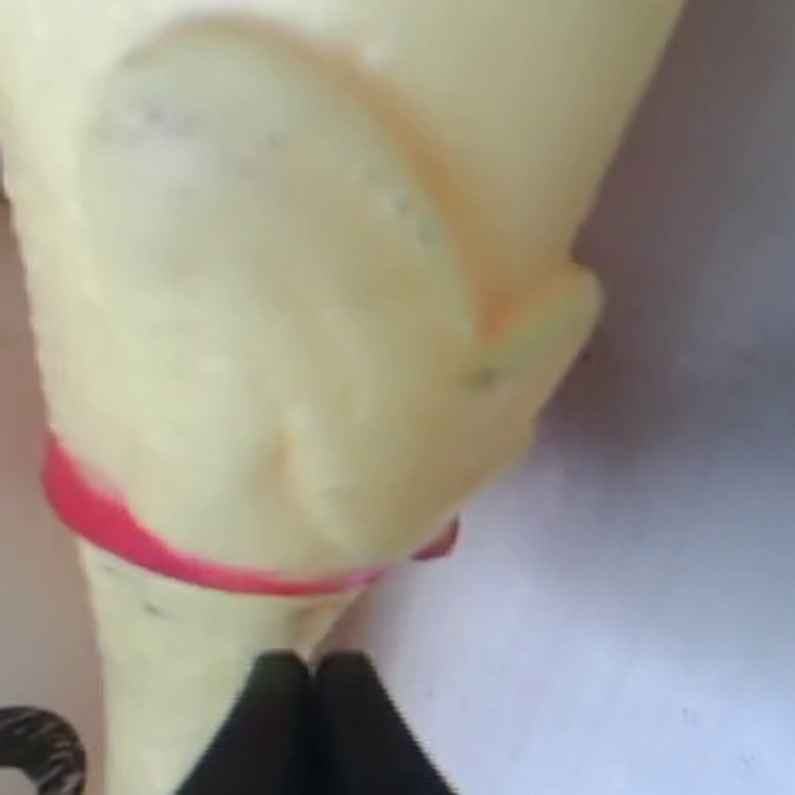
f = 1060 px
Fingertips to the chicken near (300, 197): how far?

About 0.067 meters

